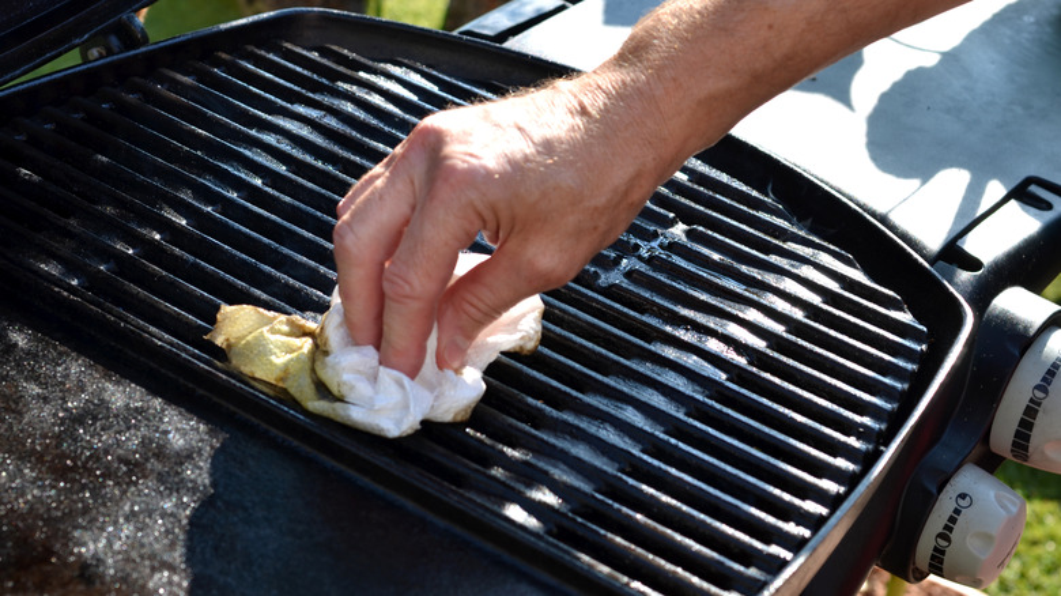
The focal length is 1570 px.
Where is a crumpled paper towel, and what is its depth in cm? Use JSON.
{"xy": [359, 368], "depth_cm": 75.3}
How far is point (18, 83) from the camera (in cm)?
93.2
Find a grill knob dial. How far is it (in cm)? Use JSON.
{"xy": [971, 528], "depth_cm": 80.7}
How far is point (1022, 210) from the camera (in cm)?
93.0
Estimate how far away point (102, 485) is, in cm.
71.7
